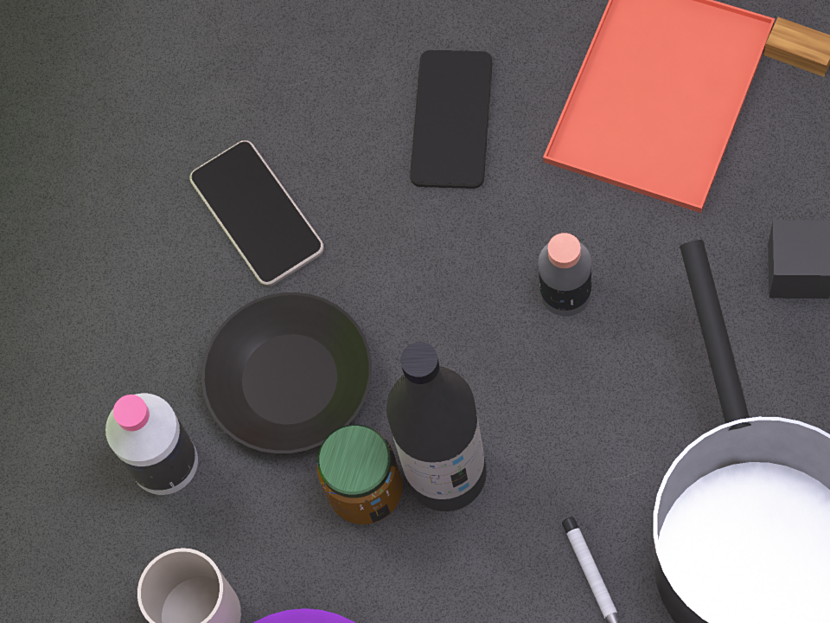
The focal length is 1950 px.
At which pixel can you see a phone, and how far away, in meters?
(451,119), 1.967 meters

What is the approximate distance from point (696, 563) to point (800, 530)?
10.0 cm

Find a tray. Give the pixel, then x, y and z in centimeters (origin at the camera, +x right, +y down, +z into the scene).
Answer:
(660, 96), at (24.7, -21.7, 196.2)

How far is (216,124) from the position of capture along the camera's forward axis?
1998 mm

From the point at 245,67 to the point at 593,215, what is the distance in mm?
398

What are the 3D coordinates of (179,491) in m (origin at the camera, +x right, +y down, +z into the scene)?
(-0.224, 0.171, 1.851)

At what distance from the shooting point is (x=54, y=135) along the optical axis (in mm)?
2009

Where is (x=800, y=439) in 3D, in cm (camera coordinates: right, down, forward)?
(34.3, 11.4, 173.4)

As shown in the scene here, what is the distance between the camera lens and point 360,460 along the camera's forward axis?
1748 mm

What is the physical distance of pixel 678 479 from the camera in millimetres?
1749

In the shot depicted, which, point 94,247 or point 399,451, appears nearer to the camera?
point 399,451

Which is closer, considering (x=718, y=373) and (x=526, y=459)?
(x=718, y=373)

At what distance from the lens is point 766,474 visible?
180.3 centimetres

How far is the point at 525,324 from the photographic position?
188.5 cm

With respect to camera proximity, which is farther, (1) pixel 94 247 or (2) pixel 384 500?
(1) pixel 94 247

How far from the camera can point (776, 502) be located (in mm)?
1792

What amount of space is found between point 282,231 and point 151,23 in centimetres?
29.0

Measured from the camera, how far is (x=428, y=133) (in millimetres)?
1963

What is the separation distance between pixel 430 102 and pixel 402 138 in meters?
0.047
